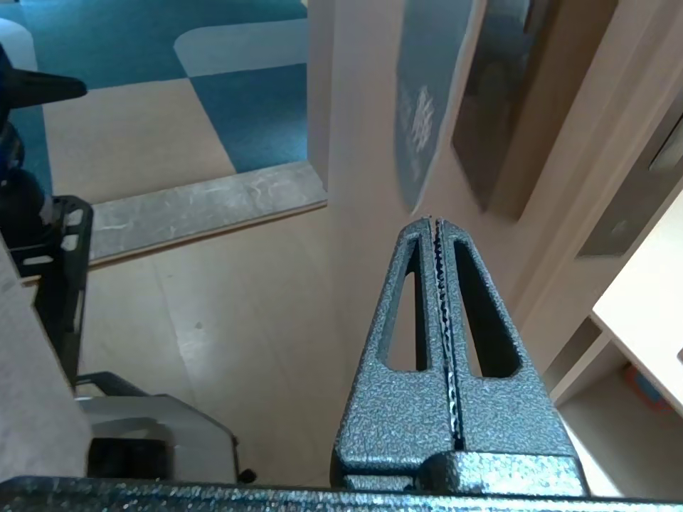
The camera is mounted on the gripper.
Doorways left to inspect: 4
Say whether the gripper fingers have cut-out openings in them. Yes, they do
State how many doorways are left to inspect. There are 4 doorways left to inspect.
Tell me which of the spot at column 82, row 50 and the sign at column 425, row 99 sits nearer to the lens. The sign at column 425, row 99 is closer to the camera.
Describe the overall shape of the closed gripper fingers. A tapered wedge, narrowing at the tip
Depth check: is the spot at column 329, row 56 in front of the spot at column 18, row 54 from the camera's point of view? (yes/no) Yes
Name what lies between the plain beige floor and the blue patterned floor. A grey marbled strip
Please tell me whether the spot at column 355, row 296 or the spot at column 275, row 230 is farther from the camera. Probably the spot at column 275, row 230.
